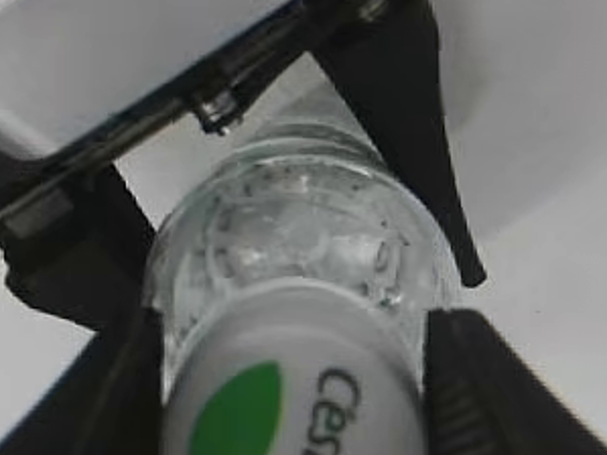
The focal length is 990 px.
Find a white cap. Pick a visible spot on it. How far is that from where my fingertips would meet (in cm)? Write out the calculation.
Where the fingertips would meet: at (298, 385), depth: about 12.1 cm
White cap: at (295, 451), depth: about 10.4 cm
Forward = object depth - fingertip depth = 10.4 - 12.1 = -1.7 cm
Right of the fingertips: about 0.0 cm
Down from the fingertips: about 0.3 cm
Distance = sqrt(forward^2 + right^2 + down^2) = sqrt((-1.7)^2 + 0.0^2 + 0.3^2) = 1.7 cm
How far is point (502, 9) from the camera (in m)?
0.265
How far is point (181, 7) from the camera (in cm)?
11.9
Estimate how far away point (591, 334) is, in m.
0.275
